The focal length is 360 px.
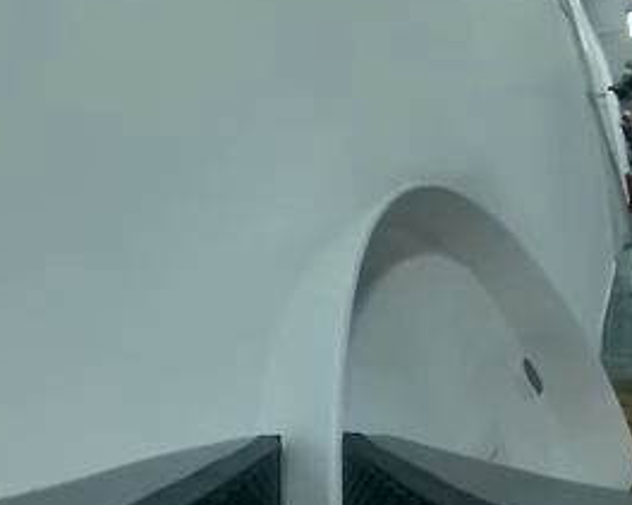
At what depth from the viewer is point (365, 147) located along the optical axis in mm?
280

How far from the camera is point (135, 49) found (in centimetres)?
16.3

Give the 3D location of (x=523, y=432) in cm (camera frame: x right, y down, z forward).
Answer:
(19.4, 16.8, 29.2)

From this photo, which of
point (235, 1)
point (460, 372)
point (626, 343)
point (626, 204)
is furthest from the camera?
point (626, 204)

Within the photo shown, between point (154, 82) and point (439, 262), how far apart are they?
0.22 metres

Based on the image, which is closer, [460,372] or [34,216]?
[34,216]

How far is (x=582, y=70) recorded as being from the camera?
5.313 ft

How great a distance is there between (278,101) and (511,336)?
0.914 ft

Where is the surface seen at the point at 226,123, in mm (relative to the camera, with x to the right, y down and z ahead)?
(-51, -74, 197)

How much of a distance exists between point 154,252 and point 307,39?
0.19m

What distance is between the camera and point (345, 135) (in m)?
0.27

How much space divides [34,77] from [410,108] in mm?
304

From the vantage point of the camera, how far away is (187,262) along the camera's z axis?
0.18 metres

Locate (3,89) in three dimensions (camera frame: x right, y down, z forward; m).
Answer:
(-0.135, -0.071, 0.120)

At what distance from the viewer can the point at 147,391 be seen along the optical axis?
0.15 m

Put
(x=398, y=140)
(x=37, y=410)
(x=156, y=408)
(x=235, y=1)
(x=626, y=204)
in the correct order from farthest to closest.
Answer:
1. (x=626, y=204)
2. (x=398, y=140)
3. (x=235, y=1)
4. (x=156, y=408)
5. (x=37, y=410)

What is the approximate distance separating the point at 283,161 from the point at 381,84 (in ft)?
0.48

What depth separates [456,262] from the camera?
0.901ft

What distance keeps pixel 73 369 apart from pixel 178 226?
3.27 inches

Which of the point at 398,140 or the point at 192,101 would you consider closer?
the point at 192,101

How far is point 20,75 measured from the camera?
125mm

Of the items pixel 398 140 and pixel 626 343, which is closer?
pixel 398 140

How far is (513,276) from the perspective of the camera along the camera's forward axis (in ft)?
0.94
